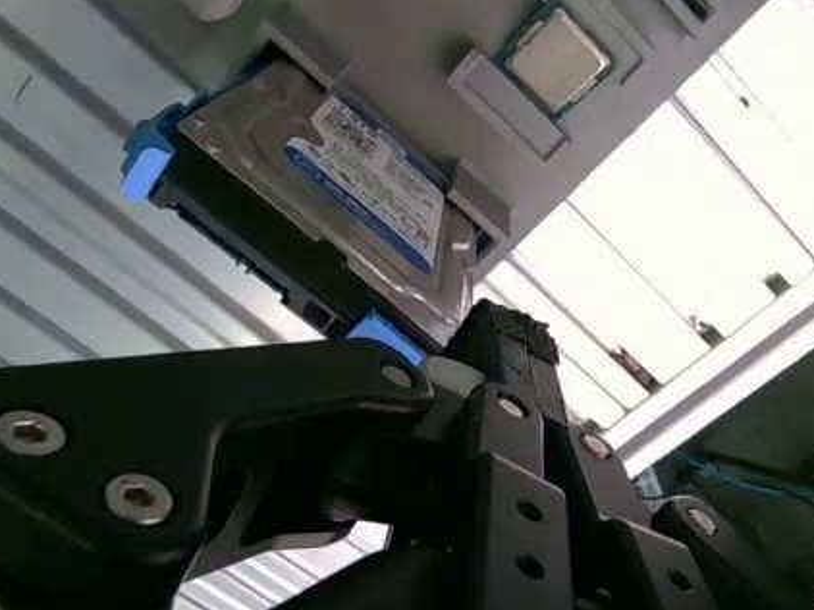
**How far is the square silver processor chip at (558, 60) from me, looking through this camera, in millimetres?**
In camera coordinates, the square silver processor chip at (558, 60) has a depth of 309 millimetres.

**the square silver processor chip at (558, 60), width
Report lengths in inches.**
Width-wise, the square silver processor chip at (558, 60) comes in at 1.3 inches.

